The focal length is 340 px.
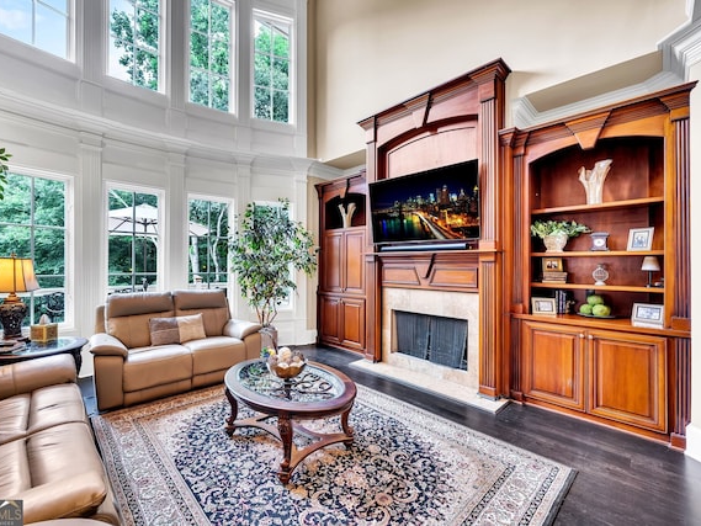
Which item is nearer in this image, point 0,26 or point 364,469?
point 364,469

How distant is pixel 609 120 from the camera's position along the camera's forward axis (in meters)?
2.92

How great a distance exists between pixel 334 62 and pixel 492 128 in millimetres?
3262

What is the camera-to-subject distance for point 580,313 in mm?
3234

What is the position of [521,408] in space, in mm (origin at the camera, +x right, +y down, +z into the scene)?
(1600, 1365, 3228)

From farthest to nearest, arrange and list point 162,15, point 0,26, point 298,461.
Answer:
1. point 162,15
2. point 0,26
3. point 298,461

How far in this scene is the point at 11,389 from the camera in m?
2.18

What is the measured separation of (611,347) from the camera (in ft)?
9.40

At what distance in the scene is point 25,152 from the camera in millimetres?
3458

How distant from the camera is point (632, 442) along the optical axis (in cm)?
263

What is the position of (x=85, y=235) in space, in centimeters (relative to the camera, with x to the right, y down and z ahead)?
(-314, -32, 387)

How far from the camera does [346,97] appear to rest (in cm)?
526

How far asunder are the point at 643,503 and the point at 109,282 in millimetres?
5330

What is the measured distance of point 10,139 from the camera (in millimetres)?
3368

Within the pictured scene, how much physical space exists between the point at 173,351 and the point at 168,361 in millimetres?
126

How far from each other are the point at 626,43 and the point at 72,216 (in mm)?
5756

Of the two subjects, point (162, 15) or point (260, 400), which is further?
point (162, 15)

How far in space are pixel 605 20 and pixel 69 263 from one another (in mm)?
5914

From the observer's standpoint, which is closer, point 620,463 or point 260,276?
point 620,463

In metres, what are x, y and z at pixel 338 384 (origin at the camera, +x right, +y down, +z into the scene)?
(-0.09, 0.88, 2.43)

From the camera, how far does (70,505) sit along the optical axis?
106 centimetres

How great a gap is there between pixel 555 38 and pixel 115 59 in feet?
16.3

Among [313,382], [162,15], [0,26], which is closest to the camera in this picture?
[313,382]
